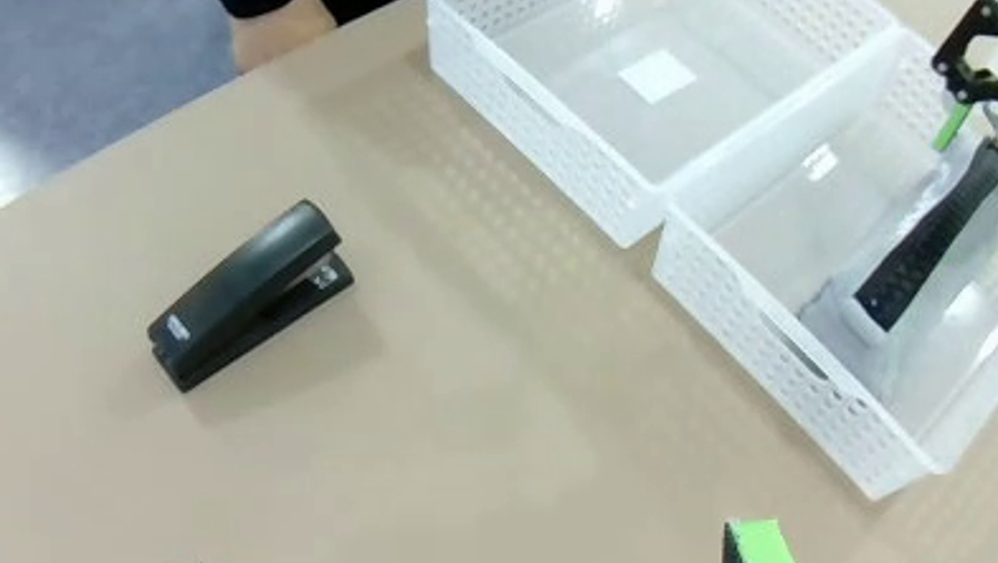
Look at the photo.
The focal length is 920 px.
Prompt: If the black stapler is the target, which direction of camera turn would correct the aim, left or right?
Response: left

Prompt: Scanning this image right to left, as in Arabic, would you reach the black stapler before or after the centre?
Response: after

